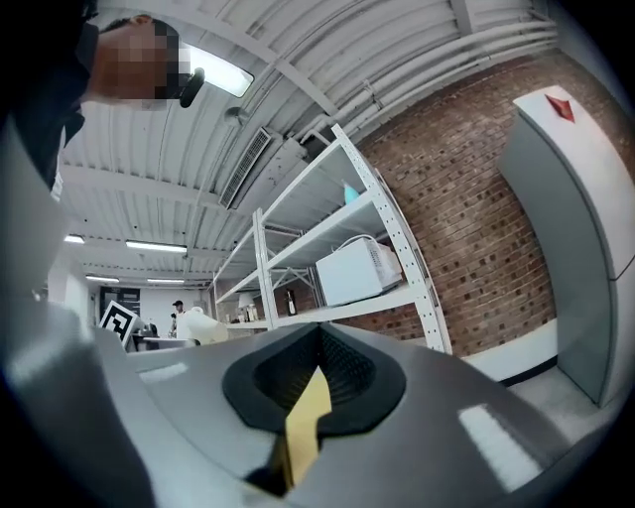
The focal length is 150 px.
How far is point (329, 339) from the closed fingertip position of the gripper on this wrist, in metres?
0.021

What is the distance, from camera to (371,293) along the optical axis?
0.564 meters

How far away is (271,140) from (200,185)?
124.6 cm

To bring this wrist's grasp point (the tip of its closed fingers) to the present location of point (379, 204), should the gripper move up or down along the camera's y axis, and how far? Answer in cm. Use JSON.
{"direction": "up", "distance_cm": 22.2}

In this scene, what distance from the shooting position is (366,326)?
3.819 ft

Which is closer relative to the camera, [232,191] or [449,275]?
[449,275]

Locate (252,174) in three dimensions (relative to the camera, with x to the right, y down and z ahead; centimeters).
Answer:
(-81.7, -86.1, 154.5)

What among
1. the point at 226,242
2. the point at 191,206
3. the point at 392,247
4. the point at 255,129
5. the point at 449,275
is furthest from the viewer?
the point at 226,242

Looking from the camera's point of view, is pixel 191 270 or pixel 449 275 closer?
pixel 449 275

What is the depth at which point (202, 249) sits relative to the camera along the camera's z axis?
3039 mm

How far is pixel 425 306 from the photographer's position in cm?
41.4

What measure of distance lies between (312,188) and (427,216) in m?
0.872

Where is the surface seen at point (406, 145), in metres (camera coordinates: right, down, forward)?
(0.739, -0.908, 1.065)

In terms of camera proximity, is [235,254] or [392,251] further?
[235,254]

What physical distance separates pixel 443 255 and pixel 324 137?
1.525 m

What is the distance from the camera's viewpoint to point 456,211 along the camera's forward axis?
821 mm

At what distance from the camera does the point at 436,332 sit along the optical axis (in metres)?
0.376

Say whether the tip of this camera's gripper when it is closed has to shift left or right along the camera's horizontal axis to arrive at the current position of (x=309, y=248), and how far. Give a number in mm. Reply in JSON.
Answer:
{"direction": "left", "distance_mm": 79}

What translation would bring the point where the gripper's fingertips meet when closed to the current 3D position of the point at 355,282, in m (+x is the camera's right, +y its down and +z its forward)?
(0.147, 0.093, 0.509)

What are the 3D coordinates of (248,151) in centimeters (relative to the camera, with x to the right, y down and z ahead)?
(-76.8, -100.4, 129.8)

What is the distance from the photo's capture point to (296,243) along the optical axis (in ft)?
2.800

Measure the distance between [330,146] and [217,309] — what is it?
9.242ft

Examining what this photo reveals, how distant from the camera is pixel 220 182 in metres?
1.731

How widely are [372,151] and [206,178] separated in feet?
6.069

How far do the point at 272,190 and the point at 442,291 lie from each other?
202.3 cm

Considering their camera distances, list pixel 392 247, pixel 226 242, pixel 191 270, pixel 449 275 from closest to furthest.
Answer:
pixel 449 275 < pixel 392 247 < pixel 226 242 < pixel 191 270

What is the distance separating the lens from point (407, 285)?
0.604 meters
